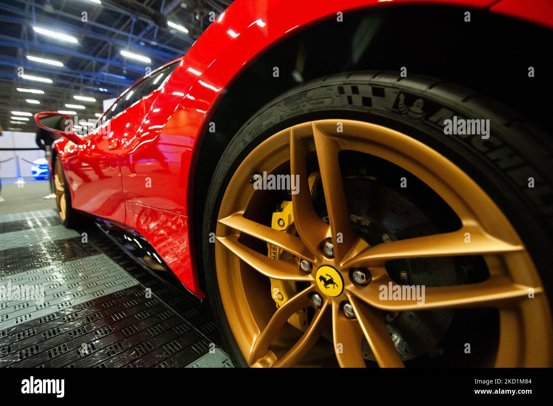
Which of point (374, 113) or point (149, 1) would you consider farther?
point (149, 1)

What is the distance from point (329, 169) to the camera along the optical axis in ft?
2.32

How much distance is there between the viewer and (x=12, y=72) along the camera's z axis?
12.8 metres

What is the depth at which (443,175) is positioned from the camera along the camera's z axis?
0.54 m

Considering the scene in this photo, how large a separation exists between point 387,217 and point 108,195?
1861mm

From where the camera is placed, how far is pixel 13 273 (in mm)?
2107

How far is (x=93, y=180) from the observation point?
207cm

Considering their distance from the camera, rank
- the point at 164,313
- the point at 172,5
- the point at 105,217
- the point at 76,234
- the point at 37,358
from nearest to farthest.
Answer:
the point at 37,358 < the point at 164,313 < the point at 105,217 < the point at 76,234 < the point at 172,5

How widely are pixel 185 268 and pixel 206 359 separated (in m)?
0.42

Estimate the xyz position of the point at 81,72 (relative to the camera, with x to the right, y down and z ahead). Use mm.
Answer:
(-9940, -6692, 13484)

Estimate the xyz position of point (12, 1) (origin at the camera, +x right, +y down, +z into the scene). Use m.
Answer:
(-7.77, -5.94, 7.76)

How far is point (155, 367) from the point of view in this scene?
1118 mm

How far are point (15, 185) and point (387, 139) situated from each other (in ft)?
45.0

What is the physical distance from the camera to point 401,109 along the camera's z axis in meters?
0.58

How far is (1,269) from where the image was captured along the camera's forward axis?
2186 millimetres

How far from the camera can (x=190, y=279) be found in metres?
1.17

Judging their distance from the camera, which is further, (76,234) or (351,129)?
(76,234)

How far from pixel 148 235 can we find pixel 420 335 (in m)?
1.29

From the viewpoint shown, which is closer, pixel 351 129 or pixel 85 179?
pixel 351 129

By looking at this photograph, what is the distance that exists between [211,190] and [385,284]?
2.26 feet

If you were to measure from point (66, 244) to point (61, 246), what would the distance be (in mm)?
68

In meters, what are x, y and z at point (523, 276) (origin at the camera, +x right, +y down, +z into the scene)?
(0.46, 0.13, 0.49)

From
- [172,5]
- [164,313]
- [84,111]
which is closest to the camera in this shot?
[164,313]
